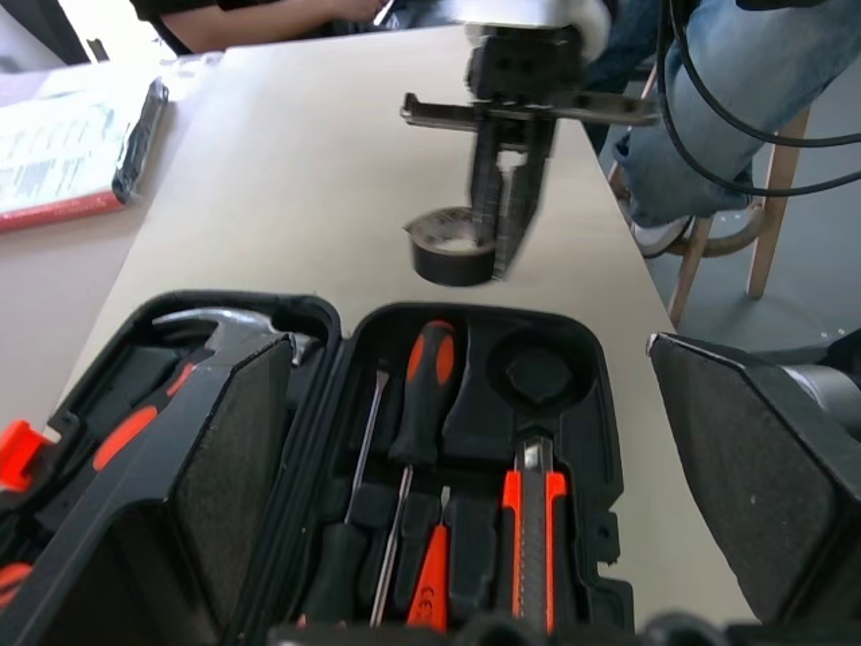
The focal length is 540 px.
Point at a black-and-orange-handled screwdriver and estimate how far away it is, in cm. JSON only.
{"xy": [536, 490], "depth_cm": 23.6}
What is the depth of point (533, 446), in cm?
25.1
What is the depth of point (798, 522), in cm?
6.3
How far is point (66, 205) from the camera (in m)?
0.399
